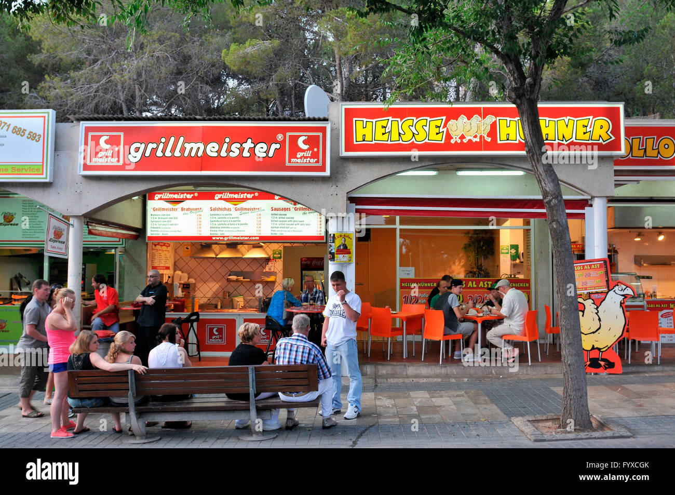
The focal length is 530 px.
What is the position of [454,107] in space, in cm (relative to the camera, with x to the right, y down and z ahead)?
(192, -230, 869)

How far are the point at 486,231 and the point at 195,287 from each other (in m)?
6.87

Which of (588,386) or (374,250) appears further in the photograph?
(374,250)

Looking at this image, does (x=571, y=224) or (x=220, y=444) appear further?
(x=571, y=224)

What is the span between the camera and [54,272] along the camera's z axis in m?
13.2

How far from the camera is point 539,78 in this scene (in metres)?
6.16

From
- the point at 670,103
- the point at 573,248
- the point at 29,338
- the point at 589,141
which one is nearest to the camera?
the point at 29,338

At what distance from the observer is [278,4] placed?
1809cm

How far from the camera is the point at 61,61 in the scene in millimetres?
17938

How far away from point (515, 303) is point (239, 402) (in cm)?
528

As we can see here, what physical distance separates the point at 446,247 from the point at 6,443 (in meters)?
9.15

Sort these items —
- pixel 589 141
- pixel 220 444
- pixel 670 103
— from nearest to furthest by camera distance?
pixel 220 444 < pixel 589 141 < pixel 670 103

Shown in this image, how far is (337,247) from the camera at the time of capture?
8.63m

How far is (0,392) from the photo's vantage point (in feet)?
27.0

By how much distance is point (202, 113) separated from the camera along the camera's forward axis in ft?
62.9

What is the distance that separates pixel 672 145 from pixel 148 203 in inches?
399

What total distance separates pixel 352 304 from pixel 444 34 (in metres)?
4.12

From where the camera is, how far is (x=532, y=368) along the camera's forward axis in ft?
29.0

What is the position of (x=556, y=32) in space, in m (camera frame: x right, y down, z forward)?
(2.92, -2.86, 7.02)

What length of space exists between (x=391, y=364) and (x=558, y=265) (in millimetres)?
3816

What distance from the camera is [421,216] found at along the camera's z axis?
455 inches

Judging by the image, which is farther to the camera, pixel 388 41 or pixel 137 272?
pixel 137 272

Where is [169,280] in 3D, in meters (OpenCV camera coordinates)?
(-3.77, 0.75, 11.84)
